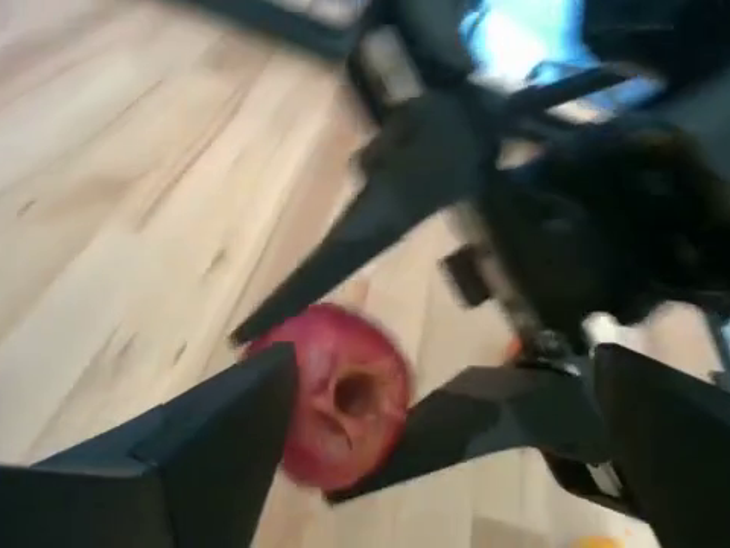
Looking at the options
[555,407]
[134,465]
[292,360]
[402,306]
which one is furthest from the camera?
[402,306]

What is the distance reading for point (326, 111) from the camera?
0.494 m

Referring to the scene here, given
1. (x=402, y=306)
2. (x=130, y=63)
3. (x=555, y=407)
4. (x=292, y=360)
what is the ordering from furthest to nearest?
(x=130, y=63) → (x=402, y=306) → (x=555, y=407) → (x=292, y=360)

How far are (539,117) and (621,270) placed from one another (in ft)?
1.641

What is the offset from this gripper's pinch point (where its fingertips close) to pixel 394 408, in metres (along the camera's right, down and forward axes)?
(-0.013, 0.013, 0.014)

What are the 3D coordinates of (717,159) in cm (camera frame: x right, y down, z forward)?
(7.1, -2.3, 9.2)

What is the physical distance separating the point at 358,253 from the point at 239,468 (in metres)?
0.066

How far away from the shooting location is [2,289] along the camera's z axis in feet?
0.929

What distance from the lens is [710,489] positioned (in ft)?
0.221

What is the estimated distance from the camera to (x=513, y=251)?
5.64 inches

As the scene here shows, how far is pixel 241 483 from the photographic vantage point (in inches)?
3.15

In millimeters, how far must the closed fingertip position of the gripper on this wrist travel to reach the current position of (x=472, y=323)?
258

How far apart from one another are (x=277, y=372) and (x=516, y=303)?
8.6 cm

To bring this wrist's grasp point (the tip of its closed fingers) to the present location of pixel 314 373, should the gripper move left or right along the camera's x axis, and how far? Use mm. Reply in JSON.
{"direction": "left", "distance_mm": 31}

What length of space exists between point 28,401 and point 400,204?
221mm

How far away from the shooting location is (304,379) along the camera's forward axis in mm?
113

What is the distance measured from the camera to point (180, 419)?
0.233ft

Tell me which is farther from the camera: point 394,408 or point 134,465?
point 394,408

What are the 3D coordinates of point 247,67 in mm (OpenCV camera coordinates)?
(-117, -207, 508)

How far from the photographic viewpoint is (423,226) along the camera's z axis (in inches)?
16.44

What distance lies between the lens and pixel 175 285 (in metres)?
0.314

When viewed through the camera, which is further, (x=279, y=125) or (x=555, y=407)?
(x=279, y=125)

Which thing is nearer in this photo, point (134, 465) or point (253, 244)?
point (134, 465)

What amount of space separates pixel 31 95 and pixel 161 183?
12.8 cm

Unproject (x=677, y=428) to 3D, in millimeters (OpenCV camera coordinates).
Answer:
(50, 25, 75)

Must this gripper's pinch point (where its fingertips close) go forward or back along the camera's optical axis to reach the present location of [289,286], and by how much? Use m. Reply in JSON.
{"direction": "forward", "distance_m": 0.020}

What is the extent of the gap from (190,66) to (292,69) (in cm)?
10.4
